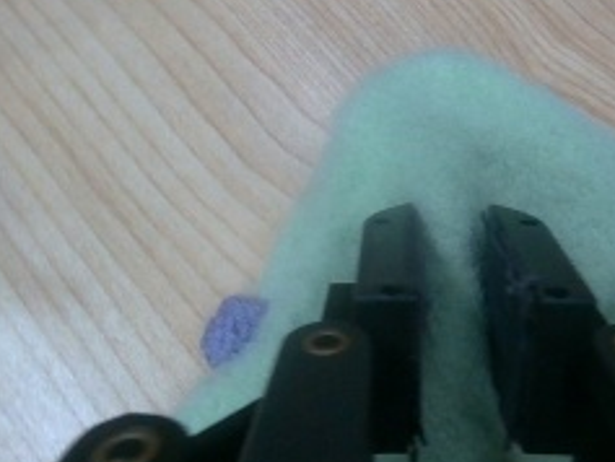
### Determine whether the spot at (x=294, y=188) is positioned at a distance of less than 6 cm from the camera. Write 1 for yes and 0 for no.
0

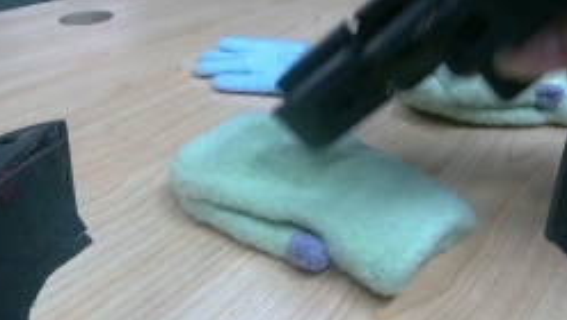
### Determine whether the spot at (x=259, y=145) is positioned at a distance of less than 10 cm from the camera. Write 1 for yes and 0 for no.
0

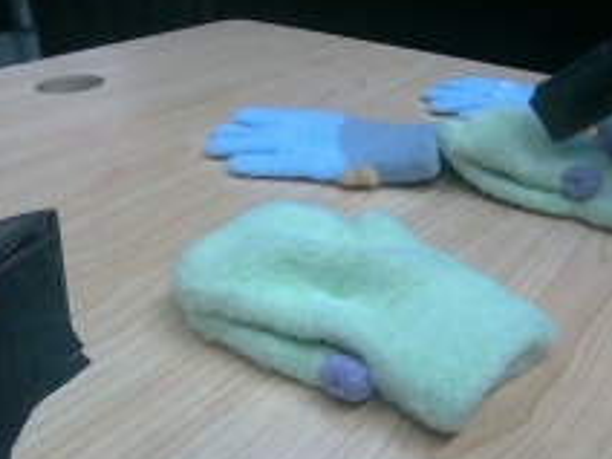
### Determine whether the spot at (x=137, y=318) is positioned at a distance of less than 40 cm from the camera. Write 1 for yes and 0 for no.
1

